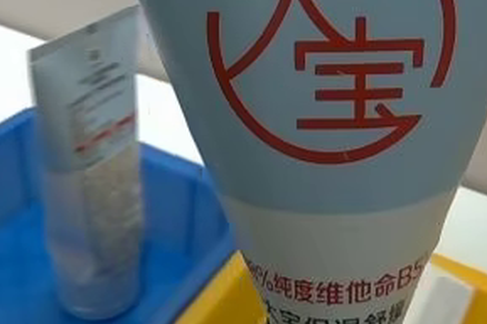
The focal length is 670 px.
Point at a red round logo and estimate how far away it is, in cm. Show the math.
Position in the image: (356, 125)
Opposite edges: (208, 33), (454, 33)
Size in the image = 454 − 208 = 246 px
Real size ≈ 3.4 cm
Depth = focal length × real size / size in the image = 670 × 3.4 / 246 = 9.3 cm
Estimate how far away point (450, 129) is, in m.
0.106
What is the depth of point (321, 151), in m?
0.103
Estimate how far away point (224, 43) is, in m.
0.093
